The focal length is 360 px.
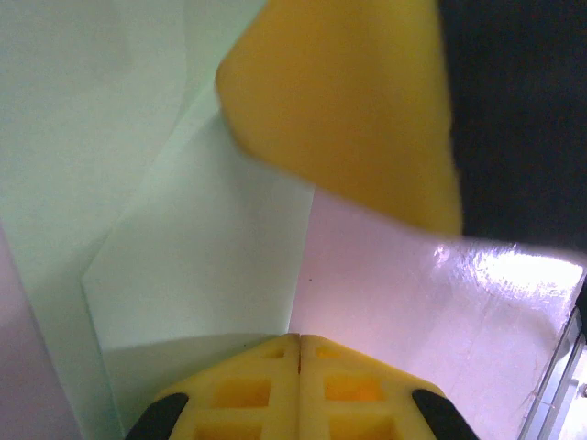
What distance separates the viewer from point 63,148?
0.197 ft

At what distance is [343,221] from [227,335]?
1.73 inches

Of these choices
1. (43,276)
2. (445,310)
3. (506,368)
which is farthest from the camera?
(506,368)

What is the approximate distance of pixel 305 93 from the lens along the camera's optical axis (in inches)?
1.75

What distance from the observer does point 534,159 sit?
0.035 meters

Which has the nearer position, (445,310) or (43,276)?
(43,276)

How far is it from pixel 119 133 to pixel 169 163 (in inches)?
0.39

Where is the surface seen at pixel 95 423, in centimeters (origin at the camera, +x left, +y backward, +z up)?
(3.7, -6.7, -3.8)

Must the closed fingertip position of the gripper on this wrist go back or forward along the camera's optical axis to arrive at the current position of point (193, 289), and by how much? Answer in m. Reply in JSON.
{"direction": "back", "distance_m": 0.019}

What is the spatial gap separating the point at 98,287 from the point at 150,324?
0.012 meters

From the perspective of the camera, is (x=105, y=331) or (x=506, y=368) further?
(x=506, y=368)

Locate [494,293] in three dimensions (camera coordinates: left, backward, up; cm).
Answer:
(-9.3, -16.6, -3.4)

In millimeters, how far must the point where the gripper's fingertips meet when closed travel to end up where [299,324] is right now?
7

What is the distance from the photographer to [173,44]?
69 mm

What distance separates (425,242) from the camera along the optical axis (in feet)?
0.416

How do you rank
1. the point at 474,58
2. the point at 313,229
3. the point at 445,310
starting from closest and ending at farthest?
the point at 474,58, the point at 313,229, the point at 445,310

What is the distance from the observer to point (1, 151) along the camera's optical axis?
2.18 inches

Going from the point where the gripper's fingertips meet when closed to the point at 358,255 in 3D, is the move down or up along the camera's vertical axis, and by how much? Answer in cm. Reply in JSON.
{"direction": "up", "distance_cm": 2.4}

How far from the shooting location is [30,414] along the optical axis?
0.061 m

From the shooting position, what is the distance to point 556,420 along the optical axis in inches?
9.38

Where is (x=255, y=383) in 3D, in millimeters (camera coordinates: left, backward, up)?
(8, -71, -33)

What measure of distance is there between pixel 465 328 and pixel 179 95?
144mm

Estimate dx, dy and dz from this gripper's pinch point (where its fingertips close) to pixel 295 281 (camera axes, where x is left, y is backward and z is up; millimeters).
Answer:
(1, 1, 19)

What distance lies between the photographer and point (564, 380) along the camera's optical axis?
0.243 metres
